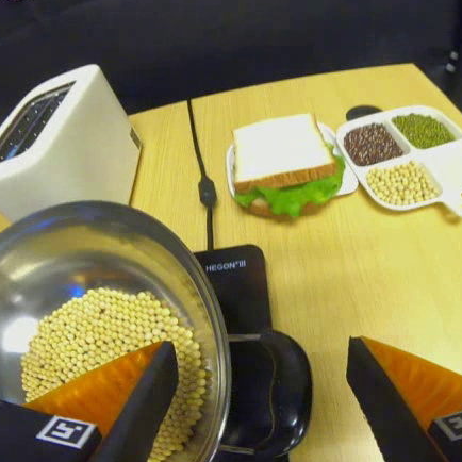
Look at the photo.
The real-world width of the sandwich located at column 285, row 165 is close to 108 millimeters.
